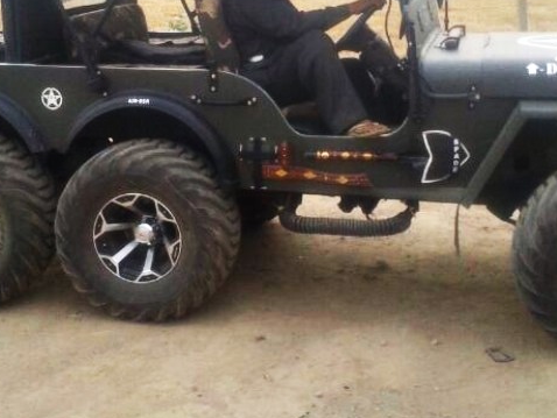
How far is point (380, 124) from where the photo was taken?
5.82m

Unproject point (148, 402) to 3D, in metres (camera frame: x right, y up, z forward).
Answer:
(-0.59, -0.88, 4.92)

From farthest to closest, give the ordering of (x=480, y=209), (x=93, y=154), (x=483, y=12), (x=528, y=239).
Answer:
(x=483, y=12), (x=480, y=209), (x=93, y=154), (x=528, y=239)

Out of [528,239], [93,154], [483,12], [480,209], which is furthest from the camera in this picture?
[483,12]

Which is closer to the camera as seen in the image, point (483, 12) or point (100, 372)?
point (100, 372)

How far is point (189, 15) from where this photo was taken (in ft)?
22.9

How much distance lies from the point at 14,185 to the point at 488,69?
8.62 feet

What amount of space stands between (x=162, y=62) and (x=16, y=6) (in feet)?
2.81

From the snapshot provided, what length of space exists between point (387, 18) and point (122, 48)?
1555mm

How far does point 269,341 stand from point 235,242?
1.80 ft

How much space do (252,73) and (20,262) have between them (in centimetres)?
166

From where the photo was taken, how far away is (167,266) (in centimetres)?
581

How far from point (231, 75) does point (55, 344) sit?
168cm

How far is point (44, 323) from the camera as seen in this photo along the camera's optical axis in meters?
5.95

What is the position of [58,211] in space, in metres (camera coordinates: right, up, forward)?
(-1.18, -0.01, 5.79)

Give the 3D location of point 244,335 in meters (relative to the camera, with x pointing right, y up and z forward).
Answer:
(-0.18, -0.67, 5.69)

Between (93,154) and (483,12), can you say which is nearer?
(93,154)

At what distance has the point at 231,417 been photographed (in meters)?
4.75

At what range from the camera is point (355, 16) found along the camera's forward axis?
588 centimetres

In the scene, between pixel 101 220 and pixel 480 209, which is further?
pixel 480 209

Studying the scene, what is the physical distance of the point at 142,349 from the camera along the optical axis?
18.2 ft

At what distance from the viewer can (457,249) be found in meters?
6.23

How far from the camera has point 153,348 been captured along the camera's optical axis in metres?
5.55
